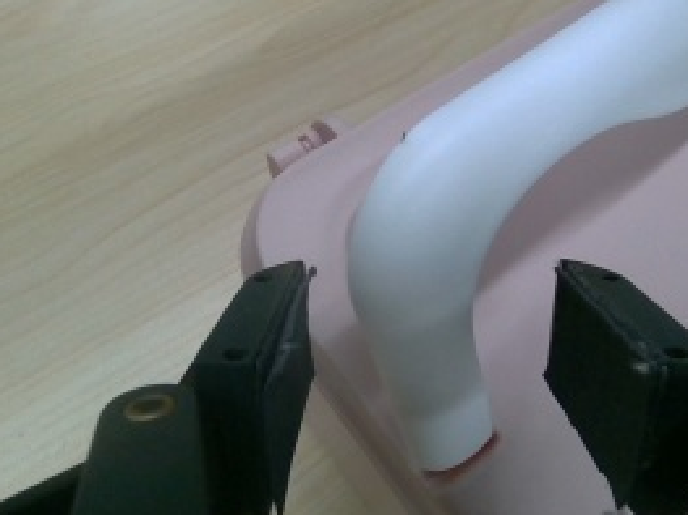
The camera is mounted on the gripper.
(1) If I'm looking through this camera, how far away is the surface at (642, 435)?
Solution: The range from the camera to the surface at (642, 435) is 2.8 inches.
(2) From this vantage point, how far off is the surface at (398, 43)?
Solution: The distance from the camera to the surface at (398, 43) is 13.5 inches.
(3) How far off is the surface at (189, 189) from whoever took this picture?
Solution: From where the picture was taken, the surface at (189, 189) is about 11.5 inches away.
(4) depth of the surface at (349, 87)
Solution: The camera's distance to the surface at (349, 87) comes out to 12.9 inches.
